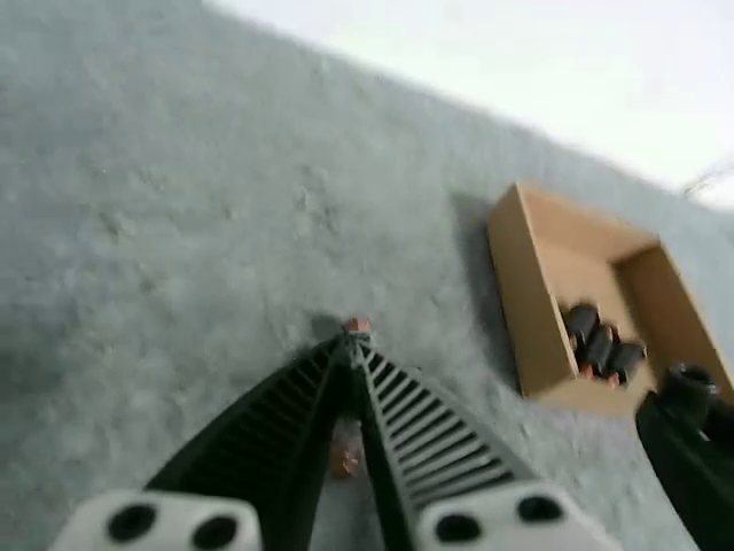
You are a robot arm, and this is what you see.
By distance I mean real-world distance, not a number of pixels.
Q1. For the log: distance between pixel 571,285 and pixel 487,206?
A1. About 0.087m, straight-line.

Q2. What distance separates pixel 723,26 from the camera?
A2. The depth is 0.473m.

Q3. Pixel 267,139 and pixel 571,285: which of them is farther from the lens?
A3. My answer is pixel 571,285.

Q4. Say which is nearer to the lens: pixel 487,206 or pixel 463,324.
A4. I'd say pixel 463,324.

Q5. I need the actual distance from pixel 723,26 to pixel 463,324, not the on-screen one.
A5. Best guess: 0.407m.

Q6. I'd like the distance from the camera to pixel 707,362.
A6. Maybe 0.357m.

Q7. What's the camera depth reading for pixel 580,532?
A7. Around 0.067m.

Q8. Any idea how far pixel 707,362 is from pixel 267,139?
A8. roughly 0.333m

